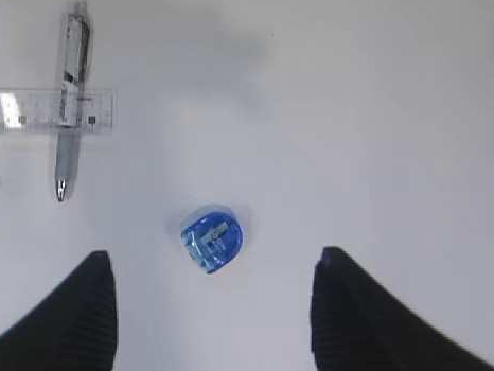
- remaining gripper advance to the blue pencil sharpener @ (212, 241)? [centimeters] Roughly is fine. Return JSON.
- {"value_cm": 20}
